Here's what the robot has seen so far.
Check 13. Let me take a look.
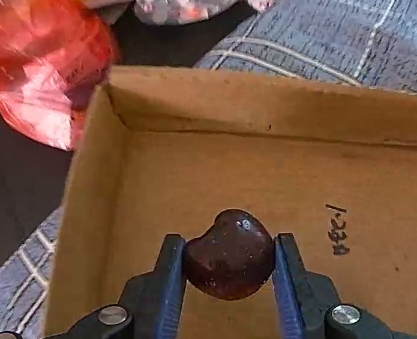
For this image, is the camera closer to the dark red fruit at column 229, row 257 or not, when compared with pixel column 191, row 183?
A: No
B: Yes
B: Yes
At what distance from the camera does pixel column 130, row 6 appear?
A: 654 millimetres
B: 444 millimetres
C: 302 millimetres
A: 654 millimetres
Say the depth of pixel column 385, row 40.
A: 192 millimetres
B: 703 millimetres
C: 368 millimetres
A: 192 millimetres
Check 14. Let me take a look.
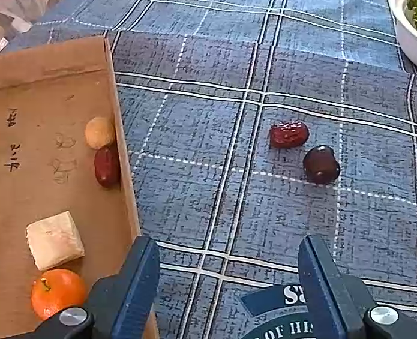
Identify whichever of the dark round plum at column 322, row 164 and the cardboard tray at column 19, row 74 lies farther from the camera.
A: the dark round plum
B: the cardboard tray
B: the cardboard tray
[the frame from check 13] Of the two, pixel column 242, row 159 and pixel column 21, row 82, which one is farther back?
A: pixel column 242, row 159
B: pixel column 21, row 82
B: pixel column 21, row 82
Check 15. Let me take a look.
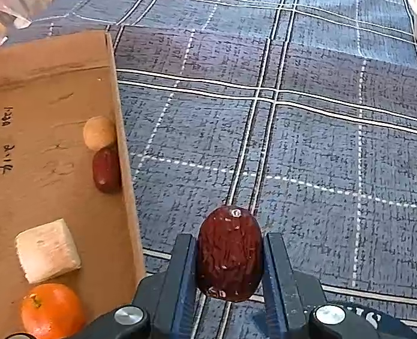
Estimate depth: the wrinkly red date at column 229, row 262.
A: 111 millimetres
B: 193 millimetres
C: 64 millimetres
A: 111 millimetres
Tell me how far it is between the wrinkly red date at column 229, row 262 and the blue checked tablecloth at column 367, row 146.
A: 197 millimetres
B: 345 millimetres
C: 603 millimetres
A: 197 millimetres
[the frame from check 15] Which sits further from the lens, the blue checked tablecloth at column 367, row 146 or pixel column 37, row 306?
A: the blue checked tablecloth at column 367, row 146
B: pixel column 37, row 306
A: the blue checked tablecloth at column 367, row 146
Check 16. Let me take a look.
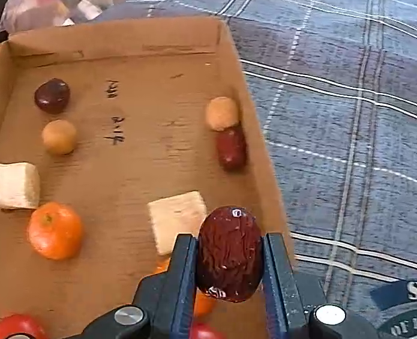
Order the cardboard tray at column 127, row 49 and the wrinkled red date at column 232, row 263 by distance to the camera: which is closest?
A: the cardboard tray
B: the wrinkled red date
B: the wrinkled red date
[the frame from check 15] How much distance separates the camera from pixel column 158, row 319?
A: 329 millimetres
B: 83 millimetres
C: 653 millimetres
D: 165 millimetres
B: 83 millimetres
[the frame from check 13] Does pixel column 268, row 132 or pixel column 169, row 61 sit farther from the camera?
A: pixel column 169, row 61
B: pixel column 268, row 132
A: pixel column 169, row 61
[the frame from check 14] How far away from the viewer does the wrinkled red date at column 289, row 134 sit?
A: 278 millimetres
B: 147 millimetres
A: 278 millimetres
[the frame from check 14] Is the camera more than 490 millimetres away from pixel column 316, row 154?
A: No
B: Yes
A: No
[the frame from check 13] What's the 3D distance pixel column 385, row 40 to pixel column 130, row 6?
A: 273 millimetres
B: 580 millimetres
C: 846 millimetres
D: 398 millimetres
B: 580 millimetres
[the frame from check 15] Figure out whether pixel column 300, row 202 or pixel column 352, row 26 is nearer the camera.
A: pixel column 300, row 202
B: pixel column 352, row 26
A: pixel column 300, row 202
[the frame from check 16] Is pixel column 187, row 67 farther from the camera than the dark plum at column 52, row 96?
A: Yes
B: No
A: Yes
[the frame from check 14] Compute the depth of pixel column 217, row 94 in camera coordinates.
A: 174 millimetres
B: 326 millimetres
B: 326 millimetres
